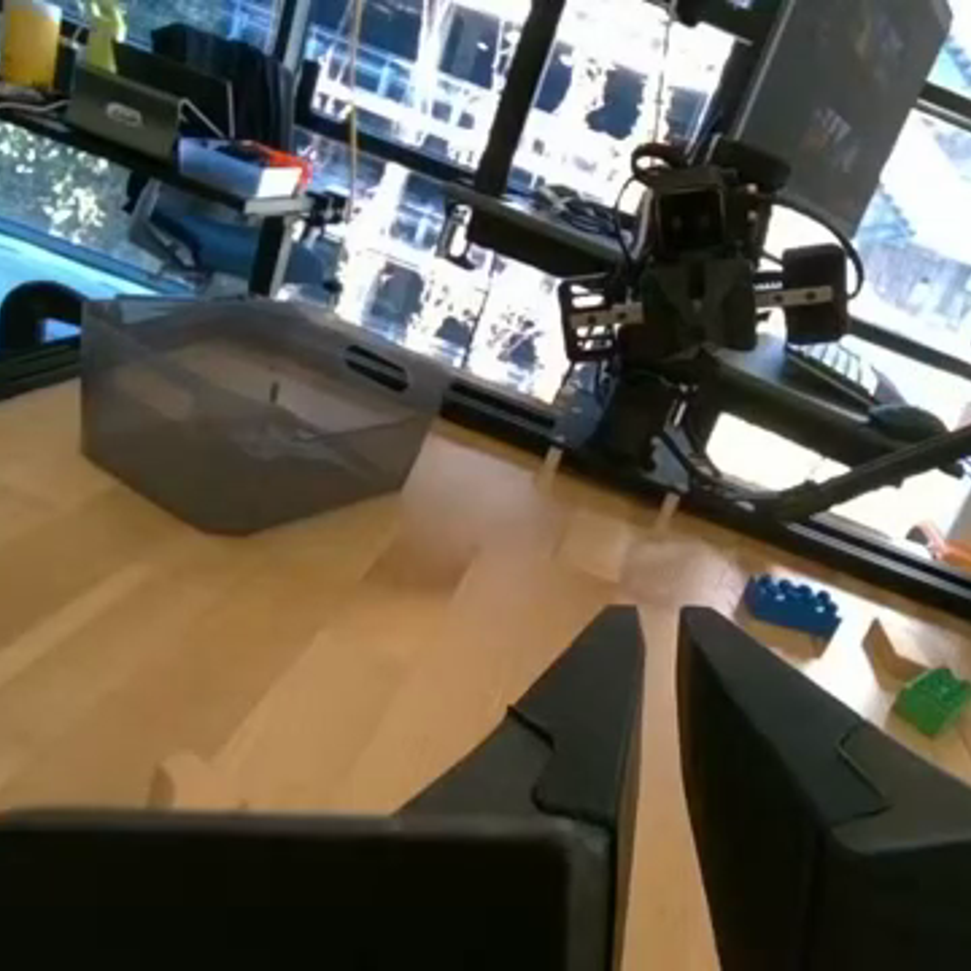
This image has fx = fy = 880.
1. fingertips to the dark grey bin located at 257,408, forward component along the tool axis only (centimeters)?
34.8 centimeters.
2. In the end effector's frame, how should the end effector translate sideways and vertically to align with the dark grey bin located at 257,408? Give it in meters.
0.181 meters to the left, 0.059 meters down.
